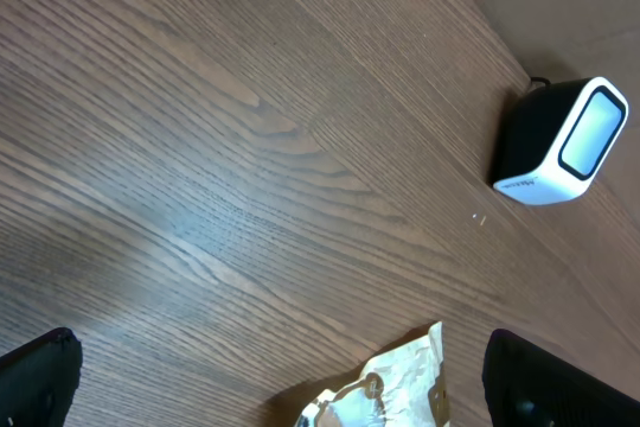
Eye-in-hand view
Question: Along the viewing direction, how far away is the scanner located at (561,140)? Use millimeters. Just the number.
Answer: 374

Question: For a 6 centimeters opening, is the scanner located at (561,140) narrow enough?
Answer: No.

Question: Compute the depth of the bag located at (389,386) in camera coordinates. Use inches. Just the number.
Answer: 13.7

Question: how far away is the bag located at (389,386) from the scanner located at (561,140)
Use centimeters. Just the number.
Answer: 29.0

